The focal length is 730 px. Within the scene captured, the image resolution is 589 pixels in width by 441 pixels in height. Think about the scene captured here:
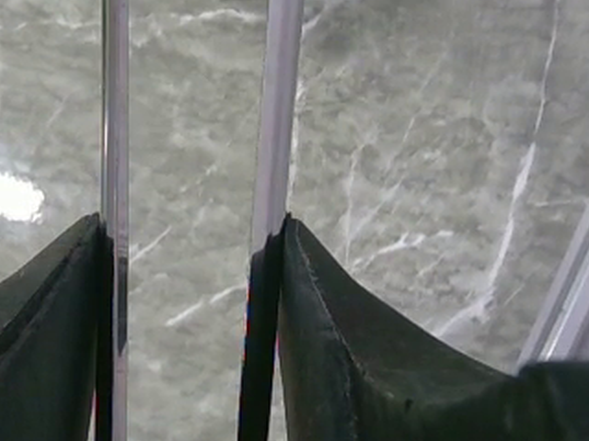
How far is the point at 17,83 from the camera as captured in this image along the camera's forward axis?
1.301 feet

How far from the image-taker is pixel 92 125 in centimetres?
40.2

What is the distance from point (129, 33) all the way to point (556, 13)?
0.765 ft

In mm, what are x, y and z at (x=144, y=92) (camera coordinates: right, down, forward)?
(-85, -72, 399)

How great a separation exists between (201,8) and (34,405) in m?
0.34

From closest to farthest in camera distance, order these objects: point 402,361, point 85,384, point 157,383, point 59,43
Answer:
point 402,361 → point 85,384 → point 59,43 → point 157,383

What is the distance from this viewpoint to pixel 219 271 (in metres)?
0.42

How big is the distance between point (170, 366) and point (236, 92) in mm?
164

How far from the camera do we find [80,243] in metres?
0.12

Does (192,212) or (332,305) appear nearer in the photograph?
(332,305)

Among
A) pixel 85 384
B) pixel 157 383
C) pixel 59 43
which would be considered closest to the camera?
pixel 85 384

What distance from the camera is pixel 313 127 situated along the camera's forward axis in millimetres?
404

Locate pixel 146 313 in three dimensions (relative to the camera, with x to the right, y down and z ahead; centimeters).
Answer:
(-8.7, 5.4, 42.3)

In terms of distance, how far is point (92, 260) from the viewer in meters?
0.12

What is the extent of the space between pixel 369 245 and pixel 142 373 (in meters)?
0.15

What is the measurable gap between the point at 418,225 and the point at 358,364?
0.34 meters

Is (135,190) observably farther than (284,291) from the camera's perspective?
Yes

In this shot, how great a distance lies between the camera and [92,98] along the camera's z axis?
0.40 metres

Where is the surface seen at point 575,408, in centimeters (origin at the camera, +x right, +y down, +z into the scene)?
(1.2, 0.8, 3.5)

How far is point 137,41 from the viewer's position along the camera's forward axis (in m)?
0.39

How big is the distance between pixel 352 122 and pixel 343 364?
1.093ft

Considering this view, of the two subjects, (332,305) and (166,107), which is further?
(166,107)

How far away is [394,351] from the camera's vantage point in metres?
0.08
